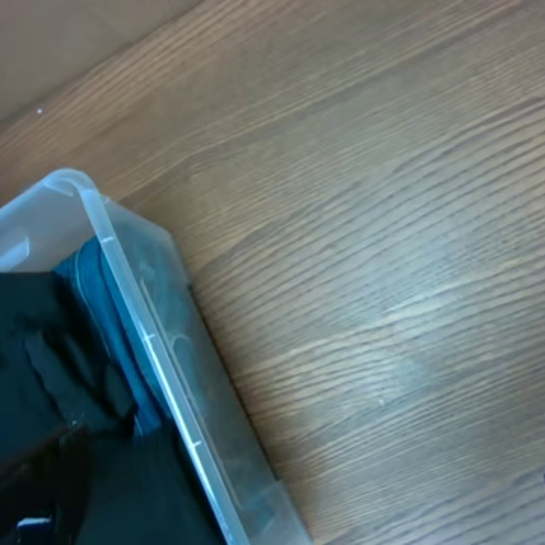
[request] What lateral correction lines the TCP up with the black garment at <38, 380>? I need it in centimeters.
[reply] Left: 23.1 centimeters.
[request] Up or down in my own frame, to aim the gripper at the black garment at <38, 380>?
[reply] Down.
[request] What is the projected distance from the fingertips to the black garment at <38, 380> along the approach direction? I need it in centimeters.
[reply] 24.9 centimeters.
